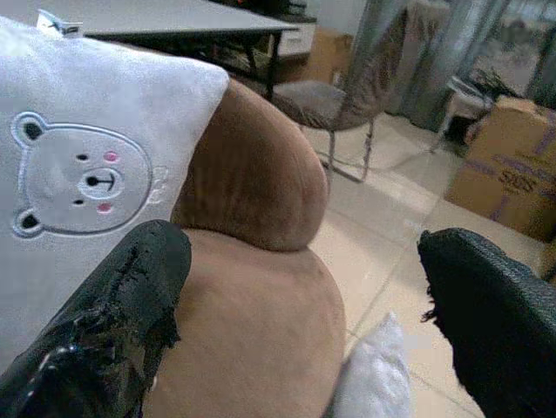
Question: closest to cam between the surface at (21, 52) and the surface at (119, 299)? Tell me briefly.
Answer: The surface at (119, 299).

Question: Point to the small sewn-in tag.
Answer: (59, 21)

